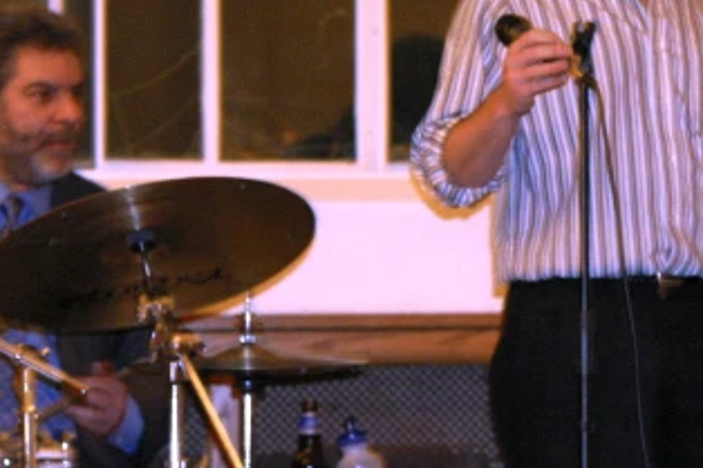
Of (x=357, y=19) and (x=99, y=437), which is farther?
(x=357, y=19)

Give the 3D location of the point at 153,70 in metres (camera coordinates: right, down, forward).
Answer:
(-0.48, -0.40, 5.14)

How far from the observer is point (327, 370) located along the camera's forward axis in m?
4.03

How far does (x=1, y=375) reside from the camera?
4376 mm

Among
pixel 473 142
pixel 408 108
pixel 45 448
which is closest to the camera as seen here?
pixel 473 142

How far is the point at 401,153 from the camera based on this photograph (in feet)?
16.8

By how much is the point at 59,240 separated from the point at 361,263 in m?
1.55

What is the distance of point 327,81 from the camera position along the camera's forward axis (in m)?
5.17

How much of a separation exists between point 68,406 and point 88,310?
299 millimetres

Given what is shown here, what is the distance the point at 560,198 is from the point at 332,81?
196cm

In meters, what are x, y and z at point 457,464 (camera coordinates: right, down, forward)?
(0.25, 0.54, 4.90)

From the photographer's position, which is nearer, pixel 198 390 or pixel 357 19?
pixel 198 390

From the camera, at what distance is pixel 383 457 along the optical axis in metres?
4.87

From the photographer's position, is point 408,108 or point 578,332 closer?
point 578,332

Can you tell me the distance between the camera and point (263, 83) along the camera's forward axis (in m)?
5.16

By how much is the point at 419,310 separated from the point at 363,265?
0.57 feet

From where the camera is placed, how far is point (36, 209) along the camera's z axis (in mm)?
4552

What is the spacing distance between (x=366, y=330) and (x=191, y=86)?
76cm

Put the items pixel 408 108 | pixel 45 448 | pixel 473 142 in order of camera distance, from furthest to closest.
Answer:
pixel 408 108
pixel 45 448
pixel 473 142

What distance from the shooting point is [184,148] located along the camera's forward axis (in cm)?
513

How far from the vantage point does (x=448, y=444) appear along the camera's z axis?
491cm

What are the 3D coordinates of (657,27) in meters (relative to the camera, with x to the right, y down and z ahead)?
(0.50, -0.33, 3.38)

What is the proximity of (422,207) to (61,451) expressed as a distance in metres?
1.37
